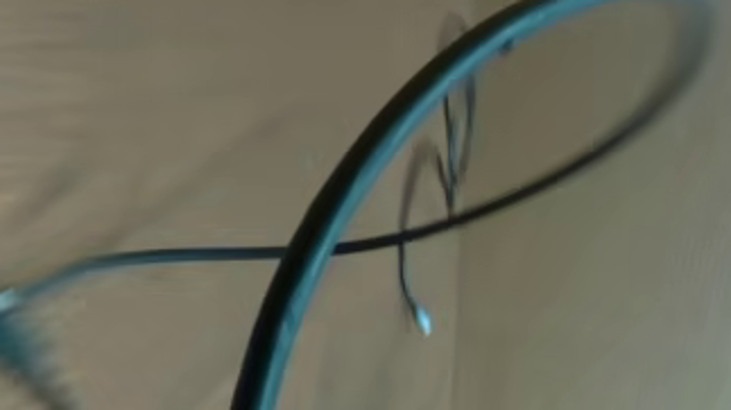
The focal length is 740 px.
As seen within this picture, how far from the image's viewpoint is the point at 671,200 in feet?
2.998

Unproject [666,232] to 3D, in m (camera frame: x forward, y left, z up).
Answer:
(0.921, -0.340, -0.034)

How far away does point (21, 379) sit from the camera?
201 mm

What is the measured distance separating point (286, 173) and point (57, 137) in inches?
7.32

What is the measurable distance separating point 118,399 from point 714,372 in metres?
0.858

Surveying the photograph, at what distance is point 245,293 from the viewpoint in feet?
1.150

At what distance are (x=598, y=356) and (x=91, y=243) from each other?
851 millimetres

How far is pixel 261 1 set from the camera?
0.346m

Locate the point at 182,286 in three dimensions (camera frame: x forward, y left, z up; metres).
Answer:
(0.290, 0.074, -0.033)

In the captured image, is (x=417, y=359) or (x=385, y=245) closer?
(x=385, y=245)

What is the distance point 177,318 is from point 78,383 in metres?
0.065

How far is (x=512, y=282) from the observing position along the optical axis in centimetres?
98.6

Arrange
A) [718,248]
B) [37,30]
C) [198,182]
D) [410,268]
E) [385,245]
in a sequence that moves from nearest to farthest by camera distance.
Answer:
[37,30], [198,182], [385,245], [410,268], [718,248]

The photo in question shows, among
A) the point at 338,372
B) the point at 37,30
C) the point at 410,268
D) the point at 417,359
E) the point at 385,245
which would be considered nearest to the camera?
the point at 37,30

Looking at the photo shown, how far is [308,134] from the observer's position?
41.8 cm

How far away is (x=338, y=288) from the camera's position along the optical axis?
0.492m

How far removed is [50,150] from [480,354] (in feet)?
2.862

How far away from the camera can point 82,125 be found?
223 millimetres

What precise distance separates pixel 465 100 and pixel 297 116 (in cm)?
53.0

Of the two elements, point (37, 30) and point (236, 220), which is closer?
point (37, 30)

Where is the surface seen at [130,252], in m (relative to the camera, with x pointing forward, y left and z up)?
(0.253, 0.084, -0.017)

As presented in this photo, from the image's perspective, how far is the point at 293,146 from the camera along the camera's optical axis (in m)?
0.396

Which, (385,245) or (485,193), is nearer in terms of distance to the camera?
(385,245)
